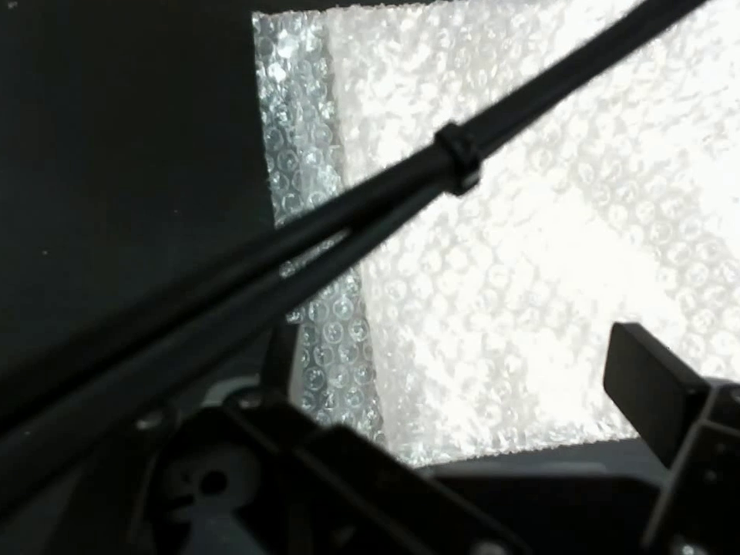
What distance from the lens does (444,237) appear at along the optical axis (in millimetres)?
278

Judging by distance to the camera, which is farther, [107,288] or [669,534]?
[107,288]

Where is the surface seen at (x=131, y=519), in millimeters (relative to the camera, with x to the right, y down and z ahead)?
(-35, 36, 81)

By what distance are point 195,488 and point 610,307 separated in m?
0.22

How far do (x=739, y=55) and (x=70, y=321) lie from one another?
0.34 metres

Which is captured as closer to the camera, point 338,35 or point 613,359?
point 613,359

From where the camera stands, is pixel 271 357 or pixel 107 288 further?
pixel 107 288

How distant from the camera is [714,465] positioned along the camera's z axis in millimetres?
91

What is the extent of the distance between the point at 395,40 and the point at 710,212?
0.17 metres

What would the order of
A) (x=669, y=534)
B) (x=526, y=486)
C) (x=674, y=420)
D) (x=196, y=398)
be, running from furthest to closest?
(x=196, y=398), (x=674, y=420), (x=526, y=486), (x=669, y=534)

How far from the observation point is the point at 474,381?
0.914 ft

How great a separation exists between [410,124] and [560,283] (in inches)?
4.13

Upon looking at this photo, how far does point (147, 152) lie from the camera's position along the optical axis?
0.876 ft

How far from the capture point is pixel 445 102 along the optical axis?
27.7 centimetres

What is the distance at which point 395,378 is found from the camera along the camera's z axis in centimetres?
27.4

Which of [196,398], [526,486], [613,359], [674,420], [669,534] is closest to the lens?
[669,534]

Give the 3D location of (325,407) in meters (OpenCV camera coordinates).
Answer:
(-0.021, 0.062, 0.269)

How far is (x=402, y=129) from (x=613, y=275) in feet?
0.40

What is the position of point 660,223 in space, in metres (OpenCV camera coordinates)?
(0.134, -0.025, 0.267)

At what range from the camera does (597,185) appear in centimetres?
27.0

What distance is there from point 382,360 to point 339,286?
0.04 m

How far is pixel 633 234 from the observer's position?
0.27 meters

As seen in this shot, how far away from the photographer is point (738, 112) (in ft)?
0.88
